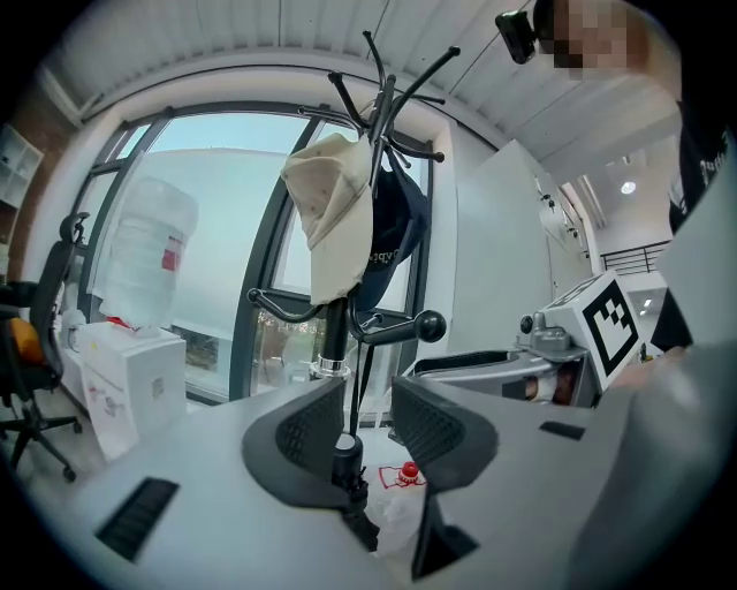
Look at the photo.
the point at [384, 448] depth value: 0.698 m.
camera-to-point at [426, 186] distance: 1.088 m.
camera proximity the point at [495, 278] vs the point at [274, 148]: The point at [495, 278].
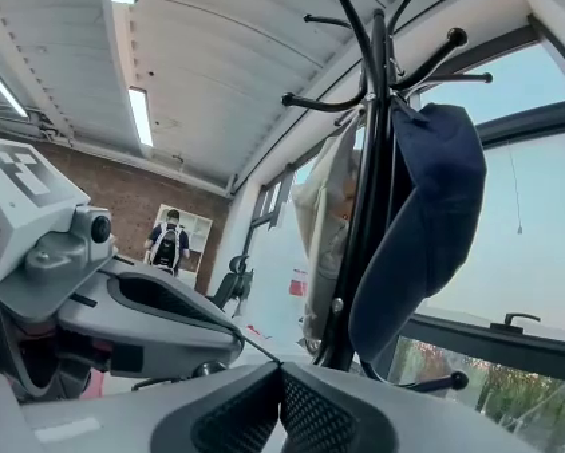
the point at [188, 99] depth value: 2.183 m.
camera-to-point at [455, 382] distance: 0.121 m.
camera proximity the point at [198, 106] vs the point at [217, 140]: The point at [198, 106].
